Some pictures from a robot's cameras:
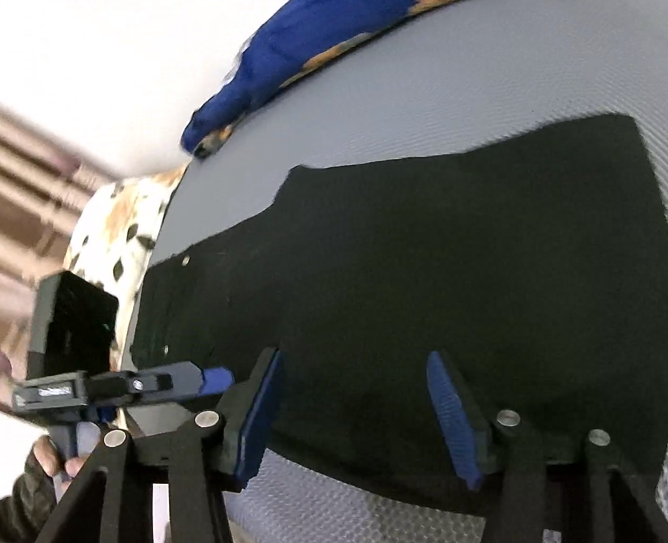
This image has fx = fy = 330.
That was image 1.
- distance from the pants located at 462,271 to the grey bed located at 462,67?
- The grey bed located at 462,67 lies at a distance from the pants located at 462,271 of about 7.8 in.
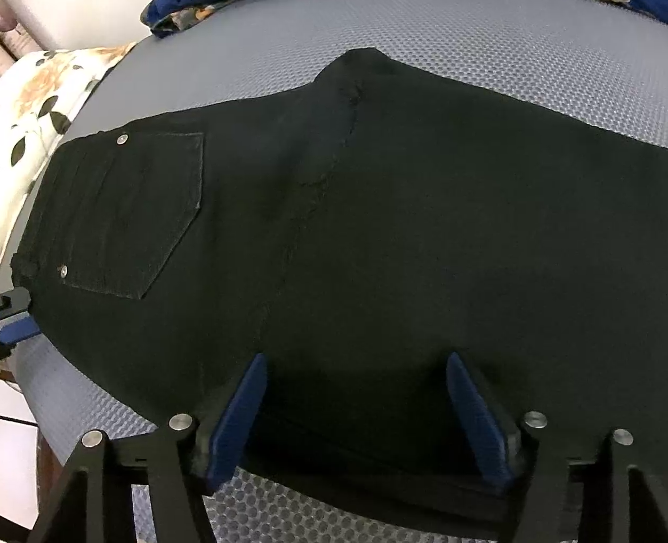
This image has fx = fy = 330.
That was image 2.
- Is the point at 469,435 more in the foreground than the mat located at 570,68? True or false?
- true
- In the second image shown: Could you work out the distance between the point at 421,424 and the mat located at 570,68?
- Between the point at 421,424 and the mat located at 570,68, the distance is 10.0 in.
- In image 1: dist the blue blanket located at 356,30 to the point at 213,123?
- Measured point to point, the blue blanket located at 356,30 and the point at 213,123 are 13.7 in apart.
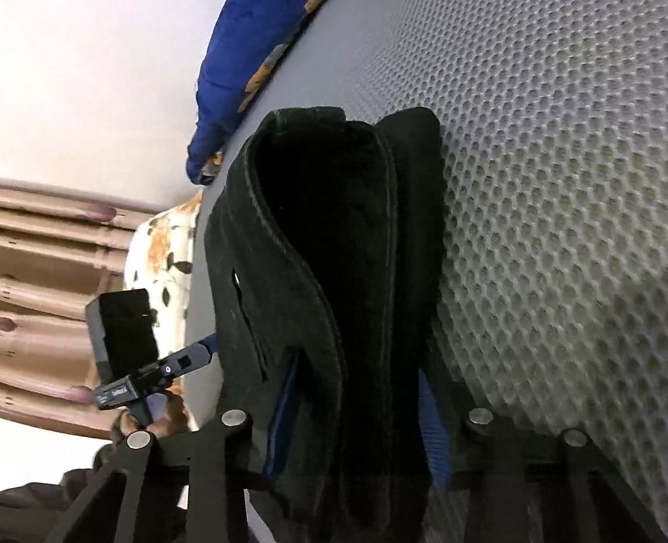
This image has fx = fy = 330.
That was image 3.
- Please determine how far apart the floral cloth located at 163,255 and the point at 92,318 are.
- Straight-line distance, the floral cloth located at 163,255 to the point at 92,318: 25.6 in.
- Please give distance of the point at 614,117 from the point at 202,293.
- The 3D distance between the point at 614,117 and the point at 202,293 comes to 23.9 in.
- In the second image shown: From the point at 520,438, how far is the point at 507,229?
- Straight-line distance, the point at 520,438 to the point at 507,229: 3.7 in.
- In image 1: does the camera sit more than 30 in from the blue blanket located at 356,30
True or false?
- false
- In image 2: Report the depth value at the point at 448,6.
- From where the picture was taken, the point at 448,6 is about 8.6 in away.
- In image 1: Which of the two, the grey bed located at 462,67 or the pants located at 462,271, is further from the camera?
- Of the grey bed located at 462,67 and the pants located at 462,271, the one with the larger depth is the grey bed.
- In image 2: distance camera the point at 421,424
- The point at 421,424 has a depth from the camera of 4.3 in.
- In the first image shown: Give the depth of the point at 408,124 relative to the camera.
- The distance from the camera to the point at 408,124 is 10.0 in.
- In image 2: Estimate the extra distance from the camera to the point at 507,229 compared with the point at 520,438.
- From the camera, the point at 507,229 is more distant than the point at 520,438 by 2.6 in.
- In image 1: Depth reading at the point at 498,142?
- The camera sees the point at 498,142 at a depth of 7.2 in.
